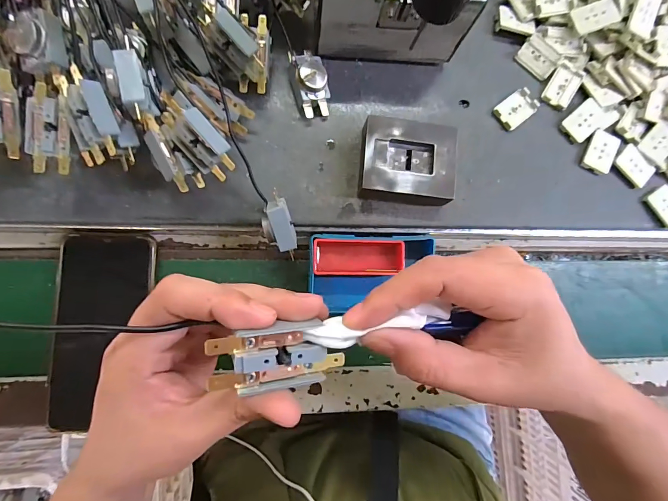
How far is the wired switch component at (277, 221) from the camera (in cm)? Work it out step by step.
Edge pixels: (273, 199), (293, 260)
Physical size ≈ 5.2 cm
Size in the image = sqrt((293 - 273)^2 + (260 - 199)^2) = 64 px
Focal length ≈ 360 px
Depth = focal length * physical size / size in the image = 360 * 5.2 / 64 = 29.2 cm
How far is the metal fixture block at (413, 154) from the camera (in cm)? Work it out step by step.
Edge pixels: (360, 160), (456, 160)
Physical size ≈ 8.4 cm
Size in the image = 456 - 360 = 96 px
Depth = focal length * physical size / size in the image = 360 * 8.4 / 96 = 31.5 cm
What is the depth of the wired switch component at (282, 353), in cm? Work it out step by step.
Edge pixels: (208, 380), (344, 354)
Physical size ≈ 6.0 cm
Size in the image = sqrt((344 - 208)^2 + (380 - 354)^2) = 138 px
Depth = focal length * physical size / size in the image = 360 * 6.0 / 138 = 15.7 cm
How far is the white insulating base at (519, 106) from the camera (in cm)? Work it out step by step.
Edge pixels: (502, 126), (536, 99)
Physical size ≈ 4.1 cm
Size in the image = sqrt((536 - 502)^2 + (126 - 99)^2) = 43 px
Depth = focal length * physical size / size in the image = 360 * 4.1 / 43 = 34.3 cm
